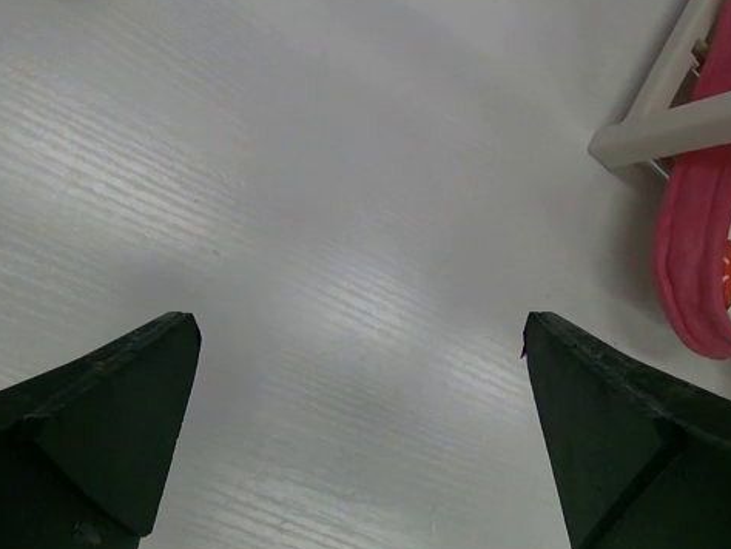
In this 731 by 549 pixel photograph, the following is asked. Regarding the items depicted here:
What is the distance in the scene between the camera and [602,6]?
0.312 meters

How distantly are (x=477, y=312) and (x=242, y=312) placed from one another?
0.111 meters

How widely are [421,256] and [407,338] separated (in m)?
0.038

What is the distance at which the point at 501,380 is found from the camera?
29.7cm

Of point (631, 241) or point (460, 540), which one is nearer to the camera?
point (460, 540)

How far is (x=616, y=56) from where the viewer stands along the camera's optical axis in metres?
0.316

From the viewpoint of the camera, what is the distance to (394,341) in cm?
27.7

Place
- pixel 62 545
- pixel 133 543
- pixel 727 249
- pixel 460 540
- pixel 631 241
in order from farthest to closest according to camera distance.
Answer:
pixel 631 241
pixel 460 540
pixel 727 249
pixel 133 543
pixel 62 545

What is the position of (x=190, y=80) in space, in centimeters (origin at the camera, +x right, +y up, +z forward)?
(-7.1, 7.9, 24.5)

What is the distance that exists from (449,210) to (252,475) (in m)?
0.147

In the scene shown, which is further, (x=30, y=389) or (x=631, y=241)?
(x=631, y=241)

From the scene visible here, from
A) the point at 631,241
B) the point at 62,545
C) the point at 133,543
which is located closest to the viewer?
the point at 62,545

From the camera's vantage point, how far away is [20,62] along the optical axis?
0.224 m

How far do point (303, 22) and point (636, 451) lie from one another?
229mm

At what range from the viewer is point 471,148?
0.945 ft

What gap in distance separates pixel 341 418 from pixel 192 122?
14.1 centimetres

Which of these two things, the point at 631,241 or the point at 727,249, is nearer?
the point at 727,249

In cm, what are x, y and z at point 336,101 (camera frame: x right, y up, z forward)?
(-1.2, 7.7, 26.5)

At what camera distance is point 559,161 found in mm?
305

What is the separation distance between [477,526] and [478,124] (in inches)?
7.70

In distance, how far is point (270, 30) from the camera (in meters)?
0.255

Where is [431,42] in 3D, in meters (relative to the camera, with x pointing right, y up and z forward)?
(0.031, 0.109, 0.280)

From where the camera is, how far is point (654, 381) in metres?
0.095
